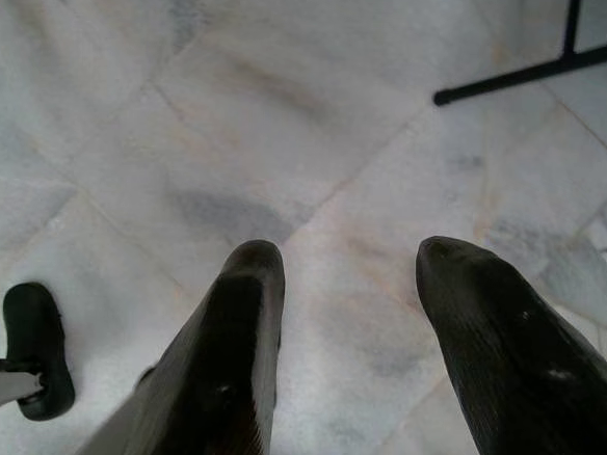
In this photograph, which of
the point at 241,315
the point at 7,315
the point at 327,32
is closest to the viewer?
the point at 241,315

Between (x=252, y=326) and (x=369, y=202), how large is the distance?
0.59 meters

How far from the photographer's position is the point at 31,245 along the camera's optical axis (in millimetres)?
613

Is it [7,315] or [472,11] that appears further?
[472,11]

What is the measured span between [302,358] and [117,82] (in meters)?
0.50

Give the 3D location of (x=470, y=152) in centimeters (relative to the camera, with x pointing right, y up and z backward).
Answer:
(26.4, 11.9, -65.7)

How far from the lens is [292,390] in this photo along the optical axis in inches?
24.53

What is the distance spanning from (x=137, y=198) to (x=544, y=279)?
64.2cm

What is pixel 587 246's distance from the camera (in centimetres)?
66.4

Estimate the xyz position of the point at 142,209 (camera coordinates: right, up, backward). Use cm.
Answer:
(-24.1, 2.7, -62.6)

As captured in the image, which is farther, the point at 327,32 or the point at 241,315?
the point at 327,32

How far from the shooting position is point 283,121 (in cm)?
64.5

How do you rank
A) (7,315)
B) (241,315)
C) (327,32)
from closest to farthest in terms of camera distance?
(241,315)
(7,315)
(327,32)

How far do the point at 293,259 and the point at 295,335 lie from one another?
0.11 meters

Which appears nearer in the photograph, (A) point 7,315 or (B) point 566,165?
(A) point 7,315

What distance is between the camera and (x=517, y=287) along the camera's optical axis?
70mm

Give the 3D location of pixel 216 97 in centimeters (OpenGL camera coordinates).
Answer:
(-13.4, 20.1, -64.0)

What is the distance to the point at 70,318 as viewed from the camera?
2.004 ft

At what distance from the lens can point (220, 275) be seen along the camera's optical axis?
3.14 inches

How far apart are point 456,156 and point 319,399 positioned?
43.0 centimetres

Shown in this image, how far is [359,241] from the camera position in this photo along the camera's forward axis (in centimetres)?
64.1

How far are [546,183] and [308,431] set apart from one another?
537mm

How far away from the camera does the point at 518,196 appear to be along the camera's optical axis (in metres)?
0.66
